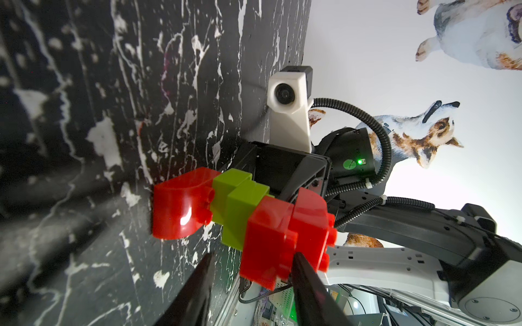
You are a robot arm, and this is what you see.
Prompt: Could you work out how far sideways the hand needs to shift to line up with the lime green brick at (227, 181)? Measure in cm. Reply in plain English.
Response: Approximately 1.8 cm to the left.

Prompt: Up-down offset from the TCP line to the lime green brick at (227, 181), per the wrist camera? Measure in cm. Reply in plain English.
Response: 2.1 cm up in the wrist view.

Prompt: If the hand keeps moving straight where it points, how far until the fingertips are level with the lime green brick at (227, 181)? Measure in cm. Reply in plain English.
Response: That'd be 4.1 cm.

